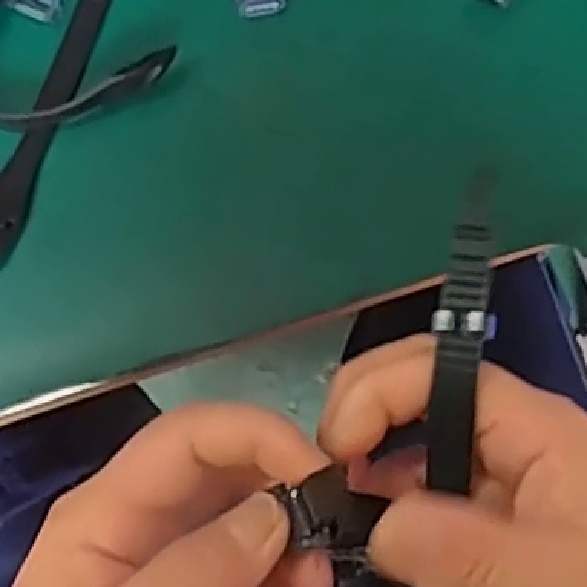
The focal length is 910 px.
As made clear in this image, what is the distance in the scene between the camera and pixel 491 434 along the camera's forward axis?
250 mm

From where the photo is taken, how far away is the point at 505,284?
1.639 ft

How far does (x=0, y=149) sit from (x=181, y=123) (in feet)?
0.229

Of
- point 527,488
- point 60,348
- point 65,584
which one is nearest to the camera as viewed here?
point 65,584

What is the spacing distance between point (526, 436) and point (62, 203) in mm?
200

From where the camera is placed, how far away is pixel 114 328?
13.67 inches

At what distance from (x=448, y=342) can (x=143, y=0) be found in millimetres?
210

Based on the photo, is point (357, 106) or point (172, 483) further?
point (357, 106)

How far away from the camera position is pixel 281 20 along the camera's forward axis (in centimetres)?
36.8

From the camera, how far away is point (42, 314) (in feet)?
1.132

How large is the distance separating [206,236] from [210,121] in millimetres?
47

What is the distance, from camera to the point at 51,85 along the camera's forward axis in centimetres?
36.3

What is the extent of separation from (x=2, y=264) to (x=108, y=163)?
5.5 centimetres

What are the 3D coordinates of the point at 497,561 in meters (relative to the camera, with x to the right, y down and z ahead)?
(0.050, 0.066, 0.222)

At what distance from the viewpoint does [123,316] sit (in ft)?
1.143

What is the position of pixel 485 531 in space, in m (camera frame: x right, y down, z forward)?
(0.047, 0.058, 0.221)

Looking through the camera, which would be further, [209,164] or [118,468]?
[209,164]

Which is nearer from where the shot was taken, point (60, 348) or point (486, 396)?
point (486, 396)

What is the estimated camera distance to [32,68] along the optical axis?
0.368 meters

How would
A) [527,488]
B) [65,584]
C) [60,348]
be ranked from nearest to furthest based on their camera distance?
[65,584]
[527,488]
[60,348]

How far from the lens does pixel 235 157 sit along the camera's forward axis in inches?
14.17

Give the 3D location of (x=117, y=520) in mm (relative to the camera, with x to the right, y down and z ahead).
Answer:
(-44, 56, 229)

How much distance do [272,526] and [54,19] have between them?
23.7 cm
